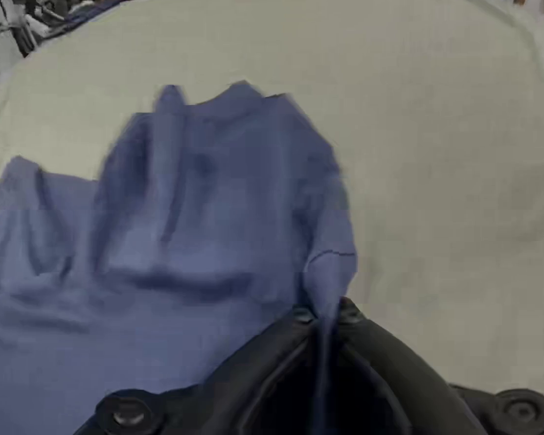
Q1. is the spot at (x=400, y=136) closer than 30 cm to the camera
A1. Yes.

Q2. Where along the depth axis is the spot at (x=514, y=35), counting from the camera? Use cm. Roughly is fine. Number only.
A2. 24

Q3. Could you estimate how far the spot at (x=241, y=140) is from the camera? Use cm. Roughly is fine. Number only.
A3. 21

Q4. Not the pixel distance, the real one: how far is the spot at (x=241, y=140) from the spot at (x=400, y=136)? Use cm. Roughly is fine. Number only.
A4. 12

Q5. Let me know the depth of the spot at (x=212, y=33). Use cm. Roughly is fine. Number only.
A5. 34

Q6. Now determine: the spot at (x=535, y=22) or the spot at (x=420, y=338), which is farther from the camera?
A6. spot at (x=535, y=22)

